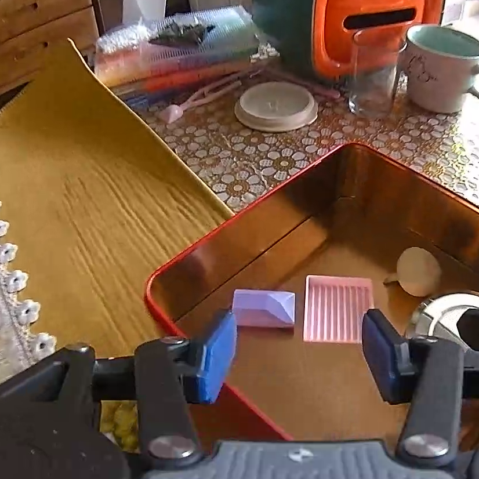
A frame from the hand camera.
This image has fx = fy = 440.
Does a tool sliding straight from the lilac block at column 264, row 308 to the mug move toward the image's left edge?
no
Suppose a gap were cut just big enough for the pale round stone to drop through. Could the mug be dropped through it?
no
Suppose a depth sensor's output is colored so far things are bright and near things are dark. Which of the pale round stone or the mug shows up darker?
the pale round stone
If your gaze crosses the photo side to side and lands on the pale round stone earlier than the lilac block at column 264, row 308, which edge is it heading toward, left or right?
left
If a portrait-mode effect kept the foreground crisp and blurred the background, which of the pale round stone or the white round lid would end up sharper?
the pale round stone
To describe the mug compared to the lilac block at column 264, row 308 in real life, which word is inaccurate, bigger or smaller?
smaller
